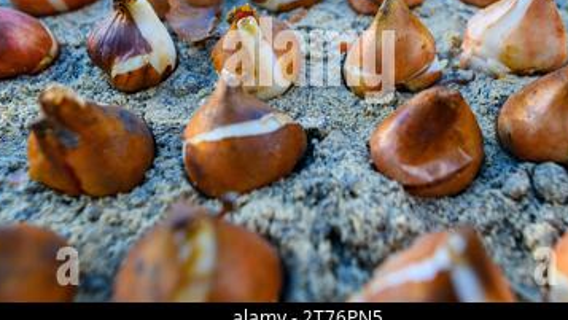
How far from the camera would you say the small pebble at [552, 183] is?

The camera is 25.8 cm from the small pebble at [552, 183].

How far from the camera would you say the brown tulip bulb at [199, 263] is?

The camera is 21.3 cm from the brown tulip bulb at [199, 263].

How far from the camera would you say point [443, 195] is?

The camera is 25.8 cm from point [443, 195].

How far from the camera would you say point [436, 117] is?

The camera is 25.1 cm from point [436, 117].

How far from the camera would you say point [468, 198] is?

The camera is 26.0 cm from point [468, 198].

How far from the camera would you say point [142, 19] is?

The camera is 29.8 cm from point [142, 19].

